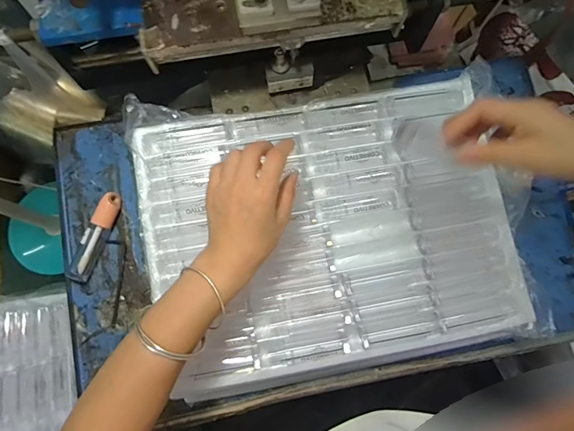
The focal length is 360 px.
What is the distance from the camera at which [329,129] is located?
0.43 metres

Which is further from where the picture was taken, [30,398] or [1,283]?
[1,283]

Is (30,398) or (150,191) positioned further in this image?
(30,398)

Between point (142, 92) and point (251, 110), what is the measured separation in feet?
0.72

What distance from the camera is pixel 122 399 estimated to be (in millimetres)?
263

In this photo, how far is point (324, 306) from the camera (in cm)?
40.8

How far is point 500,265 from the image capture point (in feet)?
1.37

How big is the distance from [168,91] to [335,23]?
32.3 cm

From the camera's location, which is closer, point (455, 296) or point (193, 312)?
point (193, 312)

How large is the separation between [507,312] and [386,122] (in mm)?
259

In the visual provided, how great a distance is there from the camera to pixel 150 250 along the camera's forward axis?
411mm

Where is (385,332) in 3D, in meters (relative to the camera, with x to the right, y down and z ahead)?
(0.112, 0.133, 0.413)

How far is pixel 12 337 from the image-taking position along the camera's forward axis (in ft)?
2.12

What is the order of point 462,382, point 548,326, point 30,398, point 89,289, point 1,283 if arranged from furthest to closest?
point 1,283 > point 30,398 > point 462,382 > point 89,289 > point 548,326

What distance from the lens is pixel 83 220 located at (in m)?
0.47

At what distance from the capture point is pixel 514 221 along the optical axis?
0.42 meters

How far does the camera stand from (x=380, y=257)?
1.396 ft

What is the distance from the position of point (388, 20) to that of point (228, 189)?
234 millimetres

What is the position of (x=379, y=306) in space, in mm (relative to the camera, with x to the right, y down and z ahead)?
(105, 103, 413)

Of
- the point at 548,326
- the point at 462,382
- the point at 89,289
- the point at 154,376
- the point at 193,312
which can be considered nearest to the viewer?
the point at 154,376

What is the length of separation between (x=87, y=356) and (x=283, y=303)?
0.26 metres

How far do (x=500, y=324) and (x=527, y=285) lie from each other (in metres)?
0.06

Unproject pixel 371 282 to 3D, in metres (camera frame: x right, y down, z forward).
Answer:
(0.096, 0.076, 0.414)
